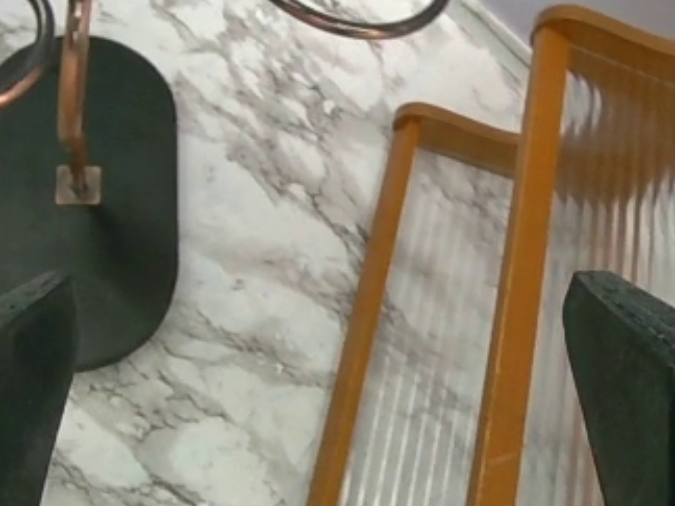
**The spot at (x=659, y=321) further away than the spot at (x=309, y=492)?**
No

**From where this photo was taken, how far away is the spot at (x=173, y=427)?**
48.1 centimeters

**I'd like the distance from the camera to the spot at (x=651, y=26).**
57.8 centimeters

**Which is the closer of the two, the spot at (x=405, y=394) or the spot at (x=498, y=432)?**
The spot at (x=498, y=432)

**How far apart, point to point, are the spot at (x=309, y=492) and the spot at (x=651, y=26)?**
40.0 centimeters

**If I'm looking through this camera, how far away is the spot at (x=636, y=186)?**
50.5 centimeters

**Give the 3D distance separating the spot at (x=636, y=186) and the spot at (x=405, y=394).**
19.5 centimeters

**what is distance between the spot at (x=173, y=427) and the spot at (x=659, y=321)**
40.2 centimeters

